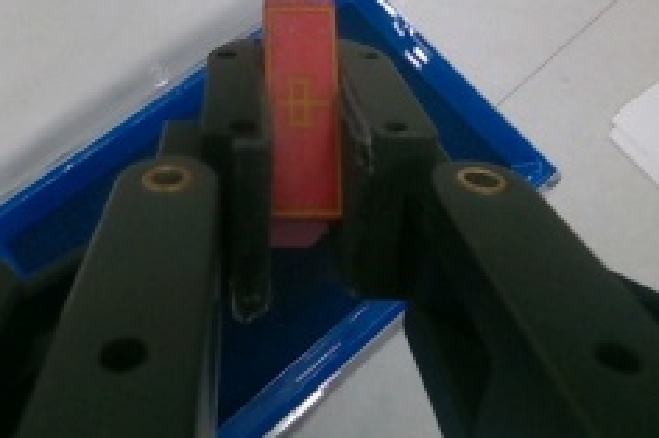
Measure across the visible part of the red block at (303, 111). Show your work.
True size ≈ 3.7 cm
Endpoints: (299, 0), (307, 217)
Size in pixels = √((307 - 299)² + (217 - 0)²) = 217 px
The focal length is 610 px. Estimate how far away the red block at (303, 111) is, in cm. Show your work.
Depth = focal length × true size / size in pixels = 610 × 3.7 / 217 = 10.4 cm
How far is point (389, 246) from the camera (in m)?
0.089
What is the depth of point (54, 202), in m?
0.153
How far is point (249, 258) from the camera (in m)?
0.090
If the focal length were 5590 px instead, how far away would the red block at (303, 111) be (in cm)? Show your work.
Depth = focal length × true size / size in pixels = 5590 × 3.7 / 217 = 95.3 cm
